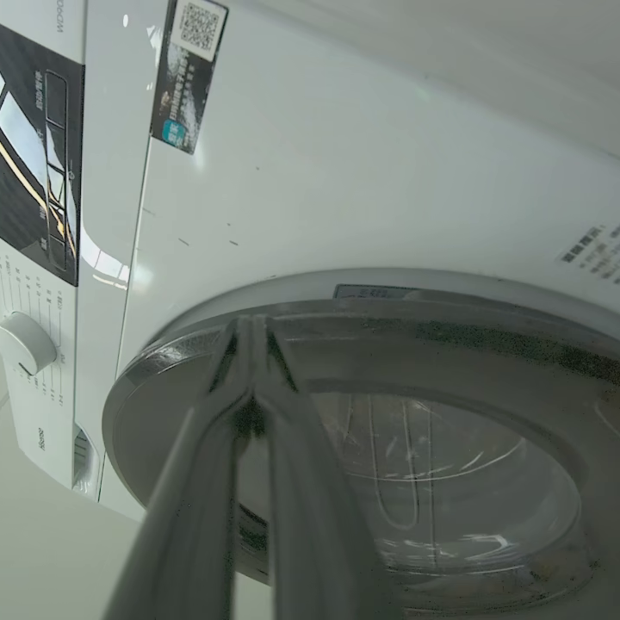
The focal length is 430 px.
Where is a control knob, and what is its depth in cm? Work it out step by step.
Location: (26, 344)
Opposite edges: (5, 318), (42, 369)
Apparent size = √((42 − 5)² + (369 − 318)²) = 63 px
Real size ≈ 5.4 cm
Depth = focal length × real size / apparent size = 430 × 5.4 / 63 = 36.9 cm
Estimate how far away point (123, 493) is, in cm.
50.1
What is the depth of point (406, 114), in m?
0.191
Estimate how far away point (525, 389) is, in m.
0.226
